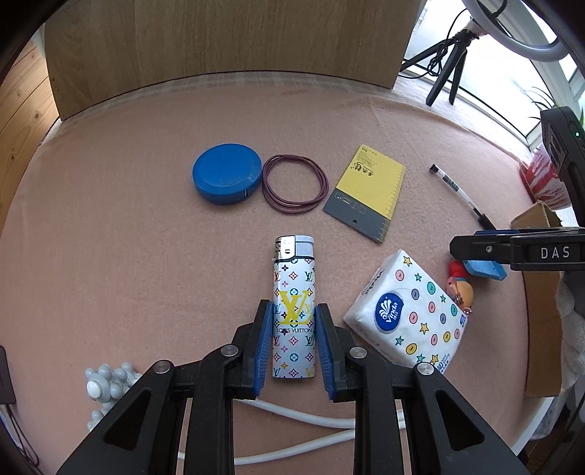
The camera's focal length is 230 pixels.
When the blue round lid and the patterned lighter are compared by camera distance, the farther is the blue round lid.
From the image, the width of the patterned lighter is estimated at 0.8 inches.
